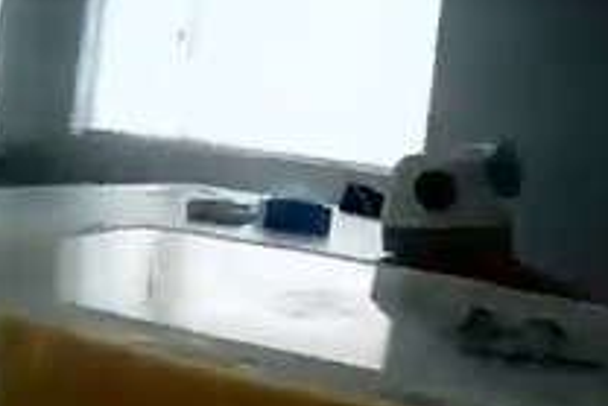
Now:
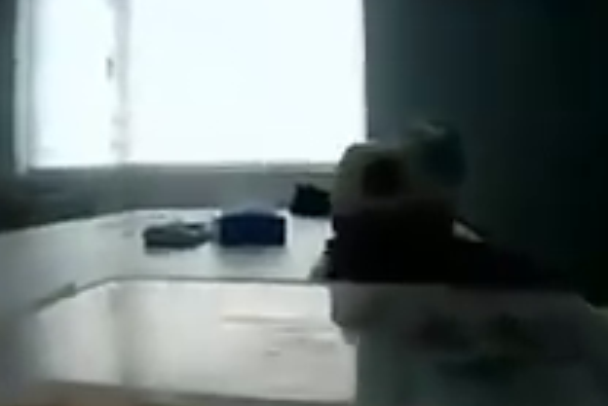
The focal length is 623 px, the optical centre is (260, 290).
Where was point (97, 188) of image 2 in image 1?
[151, 157]
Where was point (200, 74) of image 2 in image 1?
[268, 58]
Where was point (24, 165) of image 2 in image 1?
[81, 124]
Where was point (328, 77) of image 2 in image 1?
[396, 79]
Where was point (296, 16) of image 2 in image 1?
[372, 14]
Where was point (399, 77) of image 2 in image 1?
[465, 90]
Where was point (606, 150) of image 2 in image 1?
out of view
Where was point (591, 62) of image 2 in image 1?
out of view
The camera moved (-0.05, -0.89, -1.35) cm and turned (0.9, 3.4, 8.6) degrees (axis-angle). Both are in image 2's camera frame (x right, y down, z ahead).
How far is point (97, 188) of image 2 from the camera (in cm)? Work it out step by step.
Match in image 1: (151, 157)
Lens distortion: small
Corrected for the turn = (151, 157) rotated by (-0.9, -3.4, -8.6) degrees = (95, 186)
Disparity in x = 95 − 97 = -2 px, too small to triangulate
Depth by eye ≈ 301.4 cm
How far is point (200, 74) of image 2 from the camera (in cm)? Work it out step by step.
Match in image 1: (268, 58)
Lens distortion: too large to triangulate
Depth by eye ≈ 278.6 cm
